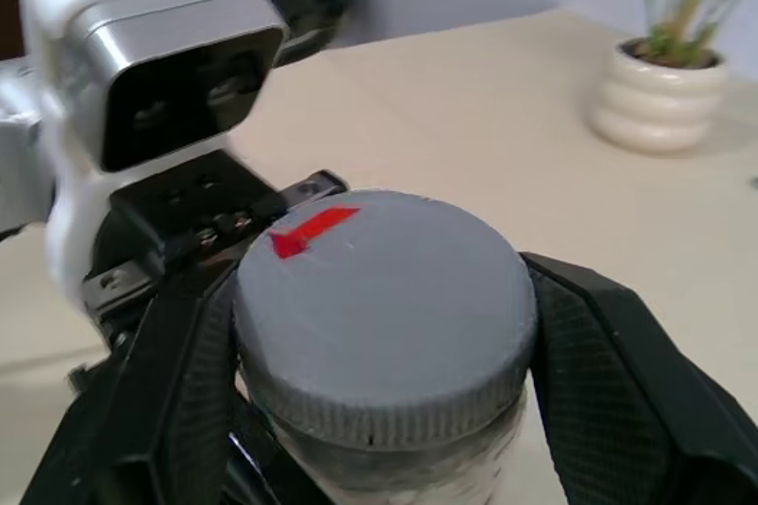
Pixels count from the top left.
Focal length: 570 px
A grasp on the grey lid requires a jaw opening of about 0.05 meters.
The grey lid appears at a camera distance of 0.08 meters.
